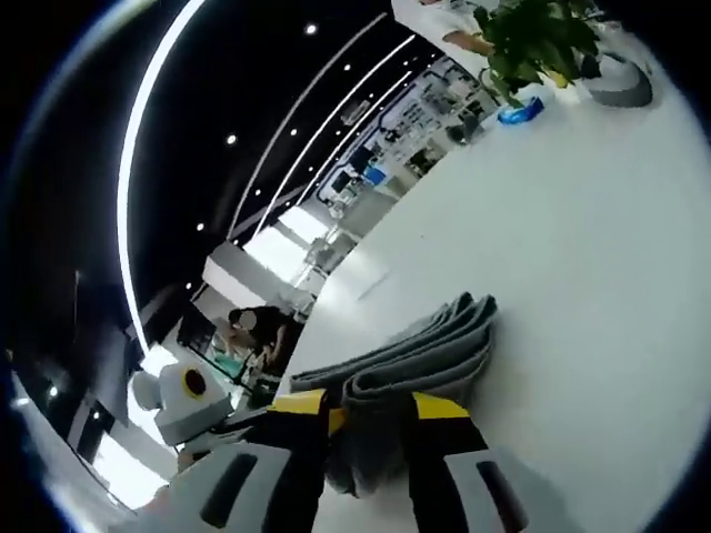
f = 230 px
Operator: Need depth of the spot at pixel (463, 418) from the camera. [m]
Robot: Roughly 0.073 m.
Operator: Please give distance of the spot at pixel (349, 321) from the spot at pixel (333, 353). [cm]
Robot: Roughly 9.5 cm.
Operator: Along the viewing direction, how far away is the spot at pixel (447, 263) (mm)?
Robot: Roughly 360 mm.
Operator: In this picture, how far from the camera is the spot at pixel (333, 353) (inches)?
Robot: Roughly 20.5 in.
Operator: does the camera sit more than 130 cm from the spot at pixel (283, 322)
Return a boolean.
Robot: True
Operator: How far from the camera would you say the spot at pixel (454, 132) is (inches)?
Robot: Roughly 28.5 in.
